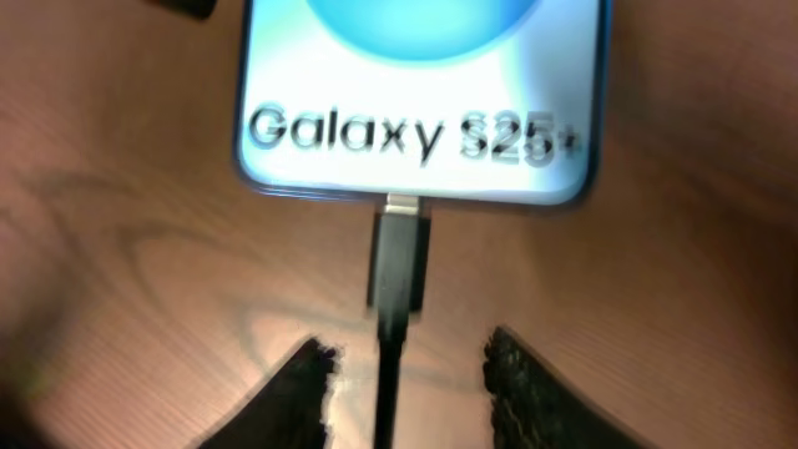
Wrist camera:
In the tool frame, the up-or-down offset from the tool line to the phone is 0.060m up.
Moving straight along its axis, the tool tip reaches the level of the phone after 0.010m.
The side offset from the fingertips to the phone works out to 0.007m to the right.
